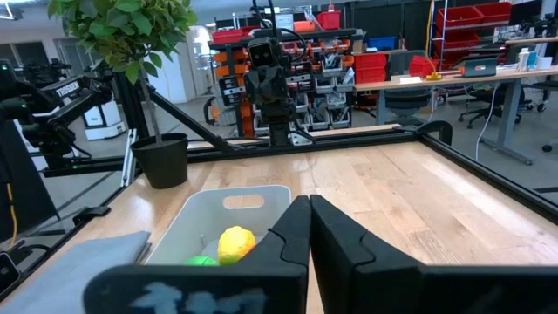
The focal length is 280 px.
From the camera, how far is pixel (404, 107), in m? Answer in a sentence. The camera's distance to pixel (404, 107) comes out to 2.945 metres.
Does the gap between the lens and pixel (332, 93) exceed 1.3 metres? (Y/N) Y
Estimate depth: pixel (332, 169). Report lengths in m. Answer in a sentence. The camera's distance to pixel (332, 169) comes out to 0.620 metres.
Say the depth of pixel (438, 153). Report lengths in m. Answer in a sentence. From where the picture was taken, pixel (438, 153) is about 0.653 metres away.
How far is it from pixel (438, 153) over to pixel (404, 107), in m? Answer in a sentence. Between pixel (438, 153) and pixel (404, 107), the distance is 2.529 metres.
At what distance from the camera does pixel (18, 46) appear, in m? Answer in a sentence. Pixel (18, 46) sits 4.112 metres from the camera.
How much distance separates the camera from pixel (23, 124), in m? Answer in a sentence. Pixel (23, 124) appears at a camera distance of 0.662 metres.
